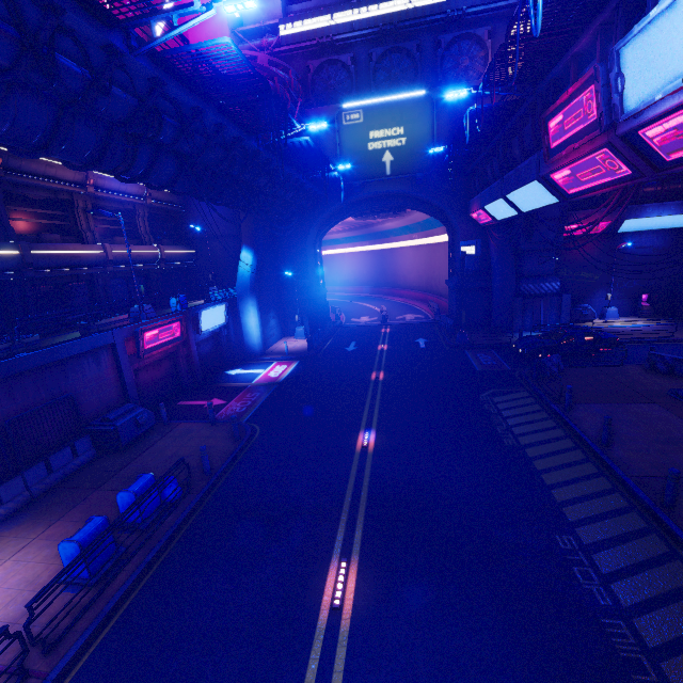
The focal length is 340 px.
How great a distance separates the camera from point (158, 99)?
34.7 ft

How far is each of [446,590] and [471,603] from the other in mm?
520

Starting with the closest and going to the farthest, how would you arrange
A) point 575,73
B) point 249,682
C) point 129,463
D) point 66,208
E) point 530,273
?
point 249,682
point 575,73
point 129,463
point 66,208
point 530,273

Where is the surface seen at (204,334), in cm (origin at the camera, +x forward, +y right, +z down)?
(2369, -951, -48)

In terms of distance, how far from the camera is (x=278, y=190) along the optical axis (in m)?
21.1

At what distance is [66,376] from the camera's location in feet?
44.2

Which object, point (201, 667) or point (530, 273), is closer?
point (201, 667)

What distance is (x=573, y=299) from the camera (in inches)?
1147

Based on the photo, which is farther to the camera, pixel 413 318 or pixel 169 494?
pixel 413 318

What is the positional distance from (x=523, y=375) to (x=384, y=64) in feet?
90.0

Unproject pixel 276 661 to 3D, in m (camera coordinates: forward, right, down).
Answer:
(6.39, -1.21, 5.98)

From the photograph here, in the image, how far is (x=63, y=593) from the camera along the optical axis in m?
7.93

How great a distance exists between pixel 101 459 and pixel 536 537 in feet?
50.2

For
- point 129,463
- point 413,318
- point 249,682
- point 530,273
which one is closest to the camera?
point 249,682

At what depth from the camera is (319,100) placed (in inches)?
1174

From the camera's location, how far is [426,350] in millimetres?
24938

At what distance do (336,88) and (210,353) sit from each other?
968 inches

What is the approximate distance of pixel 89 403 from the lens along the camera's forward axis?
47.1 feet

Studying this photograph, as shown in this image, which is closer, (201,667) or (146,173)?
(201,667)

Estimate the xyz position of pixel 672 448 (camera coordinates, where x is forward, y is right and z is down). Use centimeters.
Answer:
(1117, 1084, 351)

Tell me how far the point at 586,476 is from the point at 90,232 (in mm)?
27751

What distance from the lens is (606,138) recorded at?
9070 millimetres

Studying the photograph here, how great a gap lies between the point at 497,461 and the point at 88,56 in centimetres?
1578
